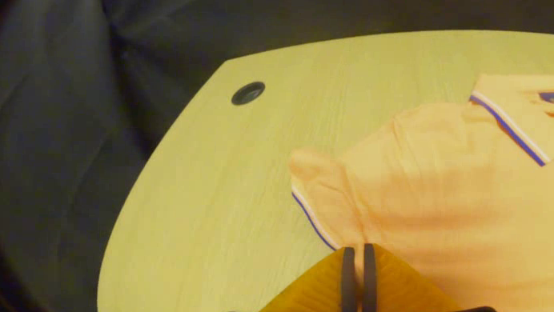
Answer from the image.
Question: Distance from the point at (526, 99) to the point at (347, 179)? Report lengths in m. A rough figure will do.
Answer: about 0.20m

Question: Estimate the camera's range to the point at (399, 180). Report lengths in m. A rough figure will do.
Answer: about 0.18m

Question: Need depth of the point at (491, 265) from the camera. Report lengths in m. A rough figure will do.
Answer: about 0.11m

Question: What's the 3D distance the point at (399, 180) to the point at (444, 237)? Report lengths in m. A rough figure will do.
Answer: about 0.06m

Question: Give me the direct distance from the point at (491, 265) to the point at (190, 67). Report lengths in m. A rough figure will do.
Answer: about 0.73m

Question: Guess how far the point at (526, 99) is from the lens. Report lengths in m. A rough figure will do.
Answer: about 0.15m

